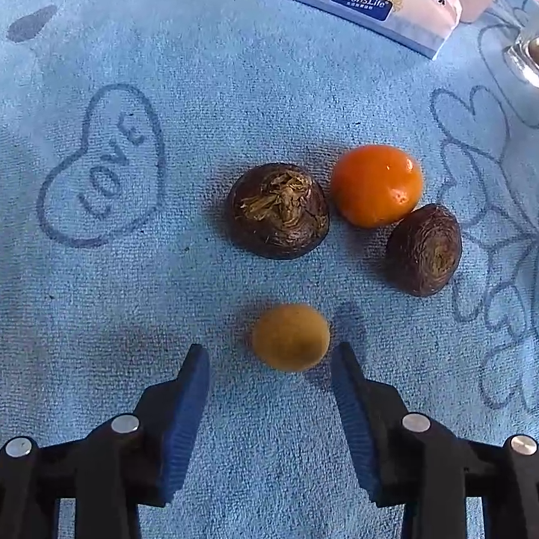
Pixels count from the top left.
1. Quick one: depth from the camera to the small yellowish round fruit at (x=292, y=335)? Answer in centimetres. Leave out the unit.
12.7
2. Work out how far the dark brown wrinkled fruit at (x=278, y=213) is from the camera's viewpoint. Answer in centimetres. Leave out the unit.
13.6
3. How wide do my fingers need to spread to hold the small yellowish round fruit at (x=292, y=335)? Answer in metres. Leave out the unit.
0.028
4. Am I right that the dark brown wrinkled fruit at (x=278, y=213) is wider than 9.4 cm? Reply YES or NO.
NO
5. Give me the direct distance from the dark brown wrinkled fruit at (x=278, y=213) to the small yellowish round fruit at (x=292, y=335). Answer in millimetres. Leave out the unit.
44
